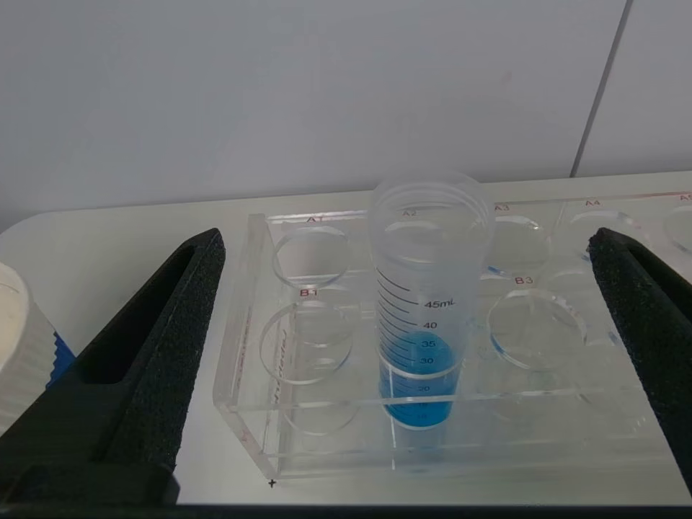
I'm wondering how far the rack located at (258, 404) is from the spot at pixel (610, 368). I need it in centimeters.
~16.0 centimeters.
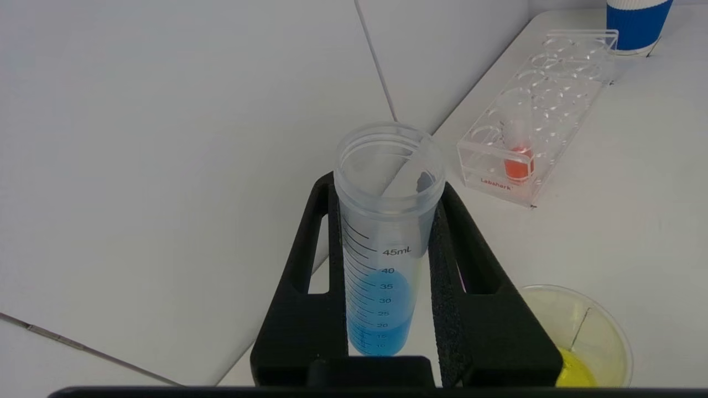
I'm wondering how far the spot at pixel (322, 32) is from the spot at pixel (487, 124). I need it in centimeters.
~21.7 centimeters.
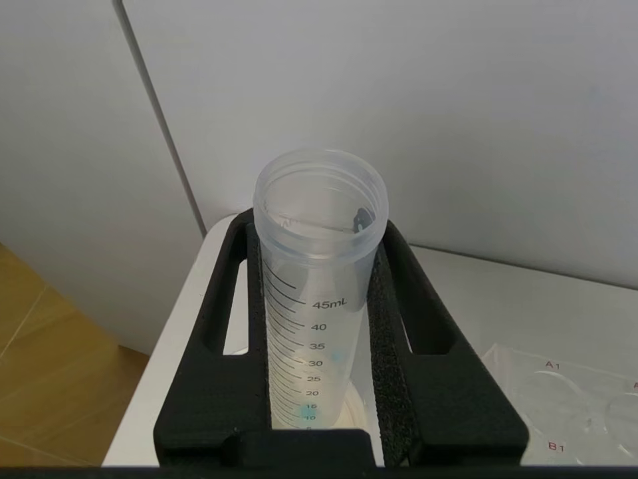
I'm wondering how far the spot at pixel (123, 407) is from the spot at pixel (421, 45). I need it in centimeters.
~104.4 centimeters.
